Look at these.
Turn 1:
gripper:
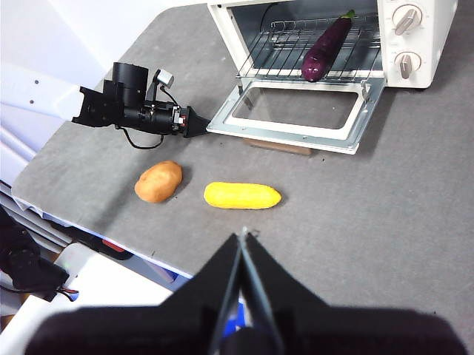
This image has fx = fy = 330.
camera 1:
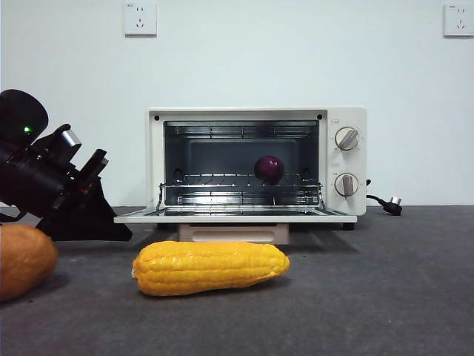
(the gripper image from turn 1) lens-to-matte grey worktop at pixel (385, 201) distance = 47.5 cm
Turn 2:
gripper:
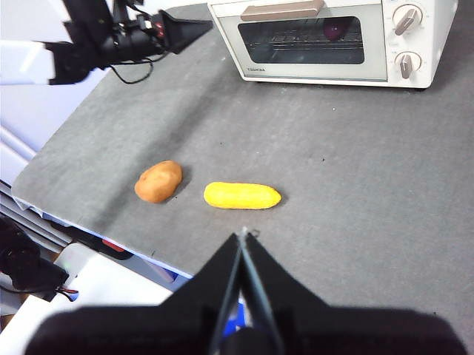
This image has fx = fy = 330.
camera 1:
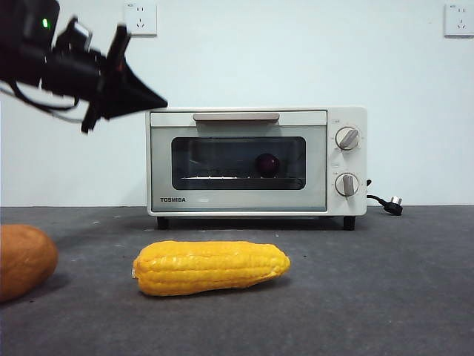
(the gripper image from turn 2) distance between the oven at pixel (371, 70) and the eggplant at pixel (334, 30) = 8.8 cm
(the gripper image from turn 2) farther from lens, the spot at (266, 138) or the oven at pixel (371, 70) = the spot at (266, 138)
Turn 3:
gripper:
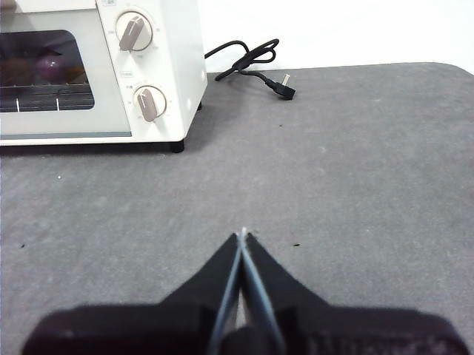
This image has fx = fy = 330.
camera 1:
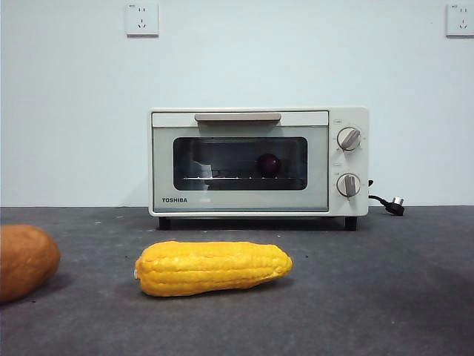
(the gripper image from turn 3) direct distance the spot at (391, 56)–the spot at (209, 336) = 75.6 cm
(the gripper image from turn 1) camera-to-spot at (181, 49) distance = 94.6 cm
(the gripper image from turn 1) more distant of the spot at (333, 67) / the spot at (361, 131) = the spot at (333, 67)
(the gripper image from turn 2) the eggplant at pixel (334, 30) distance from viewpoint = 52.0 cm
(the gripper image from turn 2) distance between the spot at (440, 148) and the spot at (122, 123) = 69.0 cm
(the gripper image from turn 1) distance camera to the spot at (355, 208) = 48.5 cm
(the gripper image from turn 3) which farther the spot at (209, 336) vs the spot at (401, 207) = the spot at (401, 207)
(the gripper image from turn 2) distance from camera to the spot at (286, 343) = 6.4 cm
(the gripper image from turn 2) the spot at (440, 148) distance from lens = 49.0 cm
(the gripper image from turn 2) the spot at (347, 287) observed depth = 42.8 cm
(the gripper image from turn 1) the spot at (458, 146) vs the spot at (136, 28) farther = the spot at (136, 28)
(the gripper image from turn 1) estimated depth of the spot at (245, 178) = 59.5 cm
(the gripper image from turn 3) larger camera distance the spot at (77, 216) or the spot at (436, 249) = the spot at (77, 216)
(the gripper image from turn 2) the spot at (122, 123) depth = 83.6 cm
